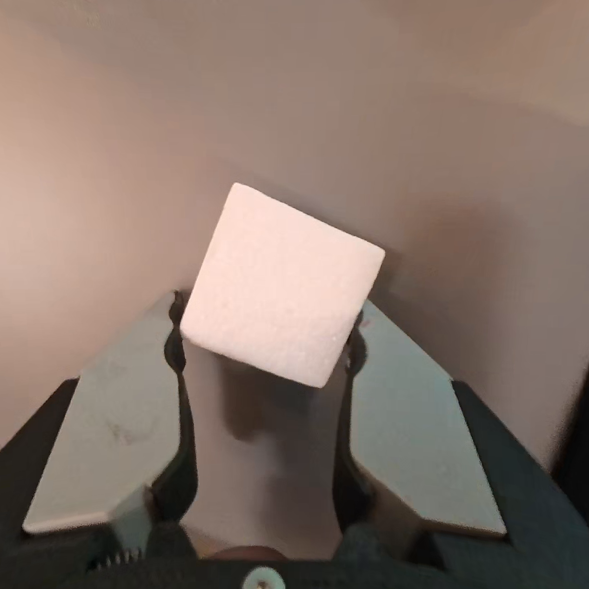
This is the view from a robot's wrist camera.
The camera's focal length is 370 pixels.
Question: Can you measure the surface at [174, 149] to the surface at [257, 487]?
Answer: 0.153 m

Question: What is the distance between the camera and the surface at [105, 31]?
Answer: 0.139 m

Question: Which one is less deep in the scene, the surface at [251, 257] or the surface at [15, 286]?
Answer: the surface at [251, 257]

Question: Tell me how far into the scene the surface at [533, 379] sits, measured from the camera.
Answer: 0.191 m

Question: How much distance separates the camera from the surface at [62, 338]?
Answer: 0.146 m

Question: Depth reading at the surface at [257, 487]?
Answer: 0.170 m

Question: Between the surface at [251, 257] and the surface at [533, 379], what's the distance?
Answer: 0.163 m

